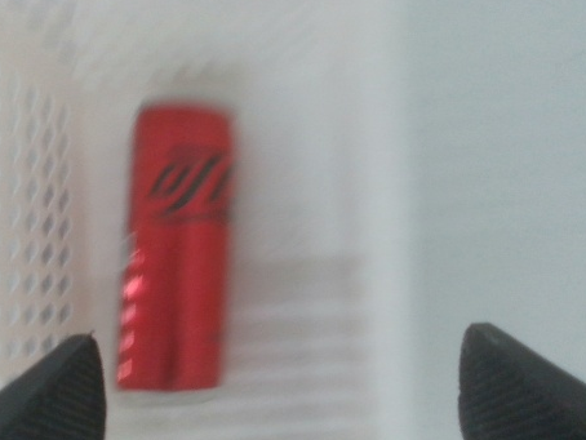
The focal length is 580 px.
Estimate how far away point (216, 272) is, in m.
0.28
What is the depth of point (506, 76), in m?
0.34
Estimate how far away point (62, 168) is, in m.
0.31
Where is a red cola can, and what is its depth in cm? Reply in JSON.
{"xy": [178, 241], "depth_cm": 27.6}
